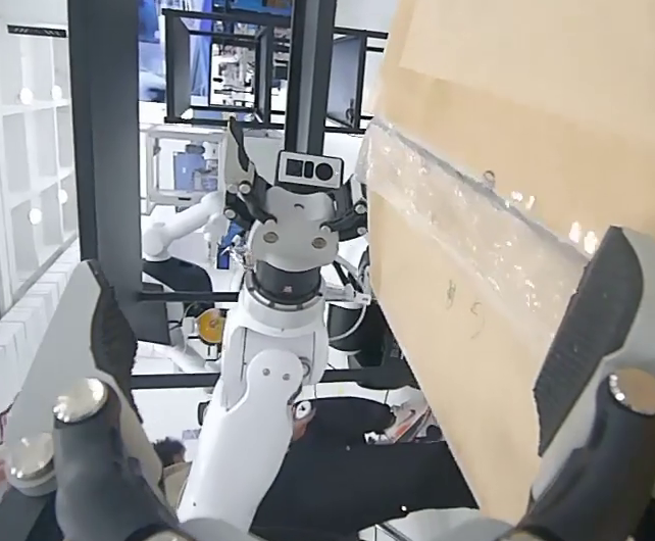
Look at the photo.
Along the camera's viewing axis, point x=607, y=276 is 86 mm out.
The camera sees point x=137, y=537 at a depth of 66 mm.
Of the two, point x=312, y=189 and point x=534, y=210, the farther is point x=312, y=189.
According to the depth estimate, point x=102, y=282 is 113 mm from the camera.
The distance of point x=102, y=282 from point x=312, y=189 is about 363 mm.
